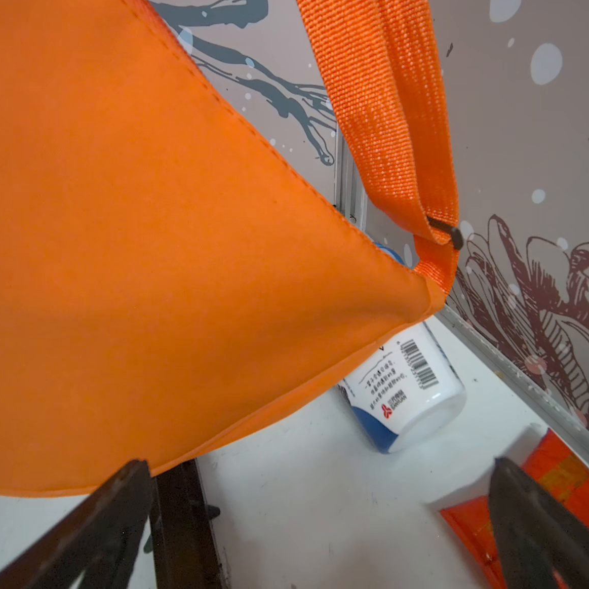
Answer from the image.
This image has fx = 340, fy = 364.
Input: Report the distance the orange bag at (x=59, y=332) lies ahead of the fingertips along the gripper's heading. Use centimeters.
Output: I'd say 2.5 centimeters.
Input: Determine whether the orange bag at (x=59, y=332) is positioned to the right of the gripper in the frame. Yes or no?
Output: No.
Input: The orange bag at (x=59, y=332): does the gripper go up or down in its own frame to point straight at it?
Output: The gripper should go up.
